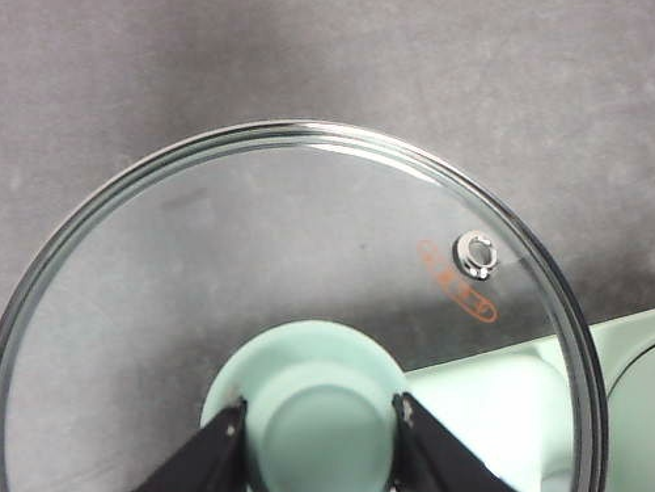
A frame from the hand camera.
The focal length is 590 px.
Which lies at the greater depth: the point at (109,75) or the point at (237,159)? the point at (109,75)
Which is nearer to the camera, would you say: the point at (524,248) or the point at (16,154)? the point at (524,248)
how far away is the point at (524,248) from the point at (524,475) 17.0 centimetres
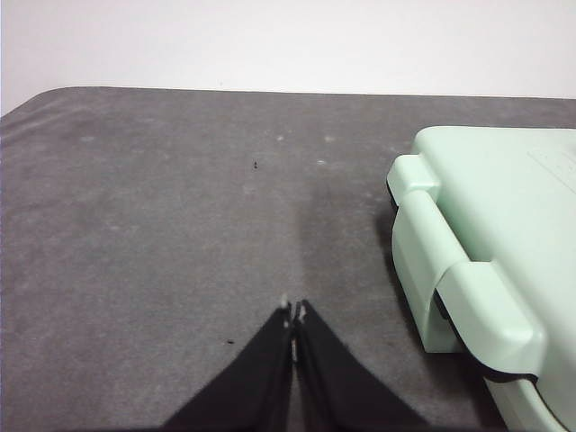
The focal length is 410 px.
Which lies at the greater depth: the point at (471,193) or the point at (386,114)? the point at (386,114)
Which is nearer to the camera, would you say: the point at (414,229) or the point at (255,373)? the point at (255,373)
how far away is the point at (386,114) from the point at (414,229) 39.9 centimetres
